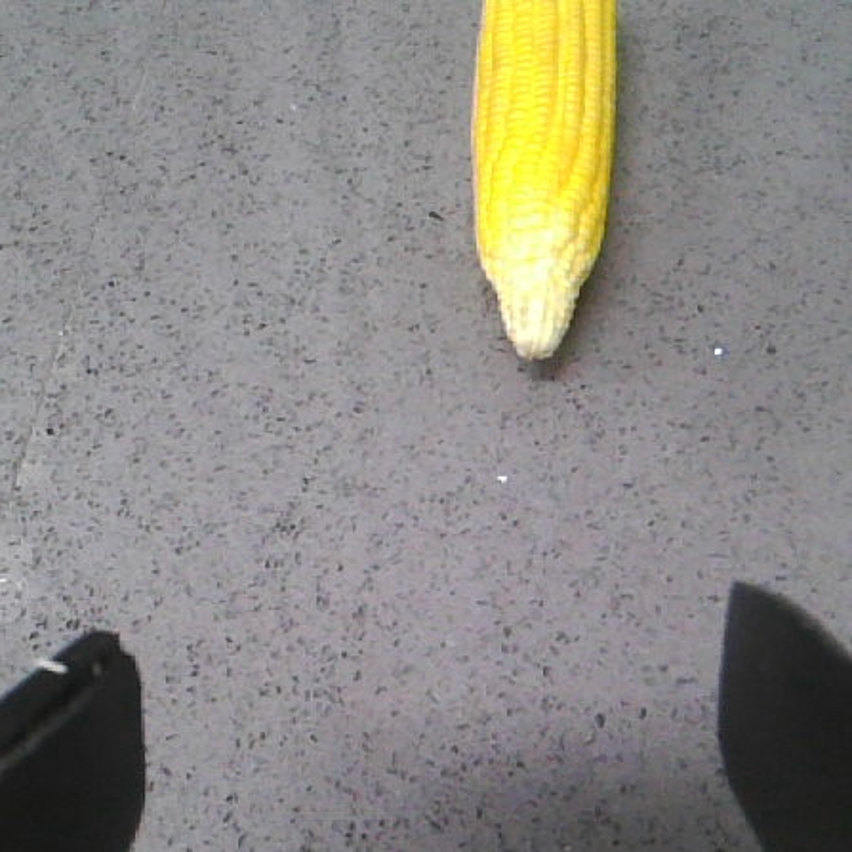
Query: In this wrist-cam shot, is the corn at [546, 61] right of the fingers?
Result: Yes
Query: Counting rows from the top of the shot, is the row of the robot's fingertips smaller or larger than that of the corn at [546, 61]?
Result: Larger
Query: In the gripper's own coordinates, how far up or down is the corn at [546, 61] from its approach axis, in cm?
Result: Up 7.7 centimeters
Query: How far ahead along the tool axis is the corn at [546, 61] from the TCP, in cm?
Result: 25.2 centimeters
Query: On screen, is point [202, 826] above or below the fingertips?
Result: Below
